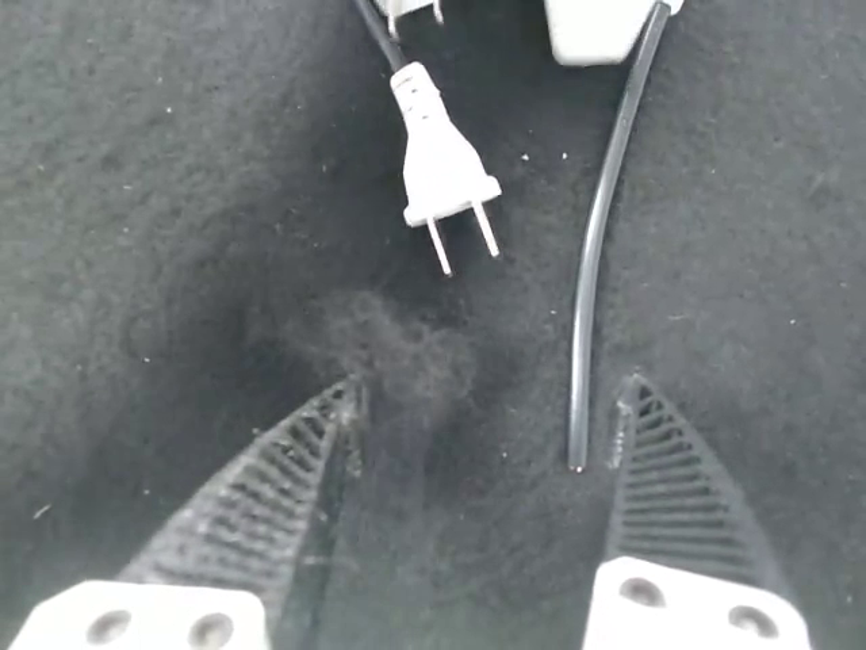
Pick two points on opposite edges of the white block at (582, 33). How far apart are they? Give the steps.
Real size ≈ 2.4 cm
Edges: (550, 33), (639, 33)
Size in the image = 639 - 550 = 89 px
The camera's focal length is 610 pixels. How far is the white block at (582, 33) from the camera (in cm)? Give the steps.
Distance from the camera = focal length * real size / size in the image = 610 * 2.4 / 89 = 16.4 cm
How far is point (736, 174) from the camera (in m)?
0.166
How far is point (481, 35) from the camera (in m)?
0.170
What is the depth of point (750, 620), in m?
0.074
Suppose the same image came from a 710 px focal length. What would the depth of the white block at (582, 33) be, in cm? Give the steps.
Distance from the camera = focal length * real size / size in the image = 710 * 2.4 / 89 = 19.1 cm
